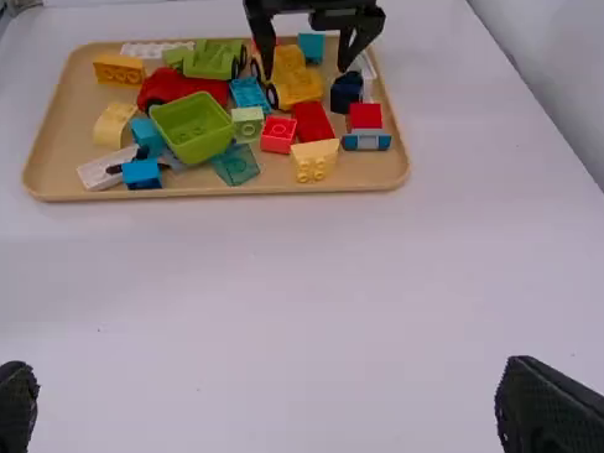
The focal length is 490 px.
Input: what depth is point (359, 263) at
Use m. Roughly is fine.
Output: ~0.42 meters
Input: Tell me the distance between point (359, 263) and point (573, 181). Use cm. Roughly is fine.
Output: ~25 centimeters
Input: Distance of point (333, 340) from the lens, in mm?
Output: ~376 millimeters
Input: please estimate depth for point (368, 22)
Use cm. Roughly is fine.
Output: ~46 centimeters
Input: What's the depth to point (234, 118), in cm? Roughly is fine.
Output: ~48 centimeters
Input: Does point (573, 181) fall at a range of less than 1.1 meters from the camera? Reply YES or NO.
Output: YES
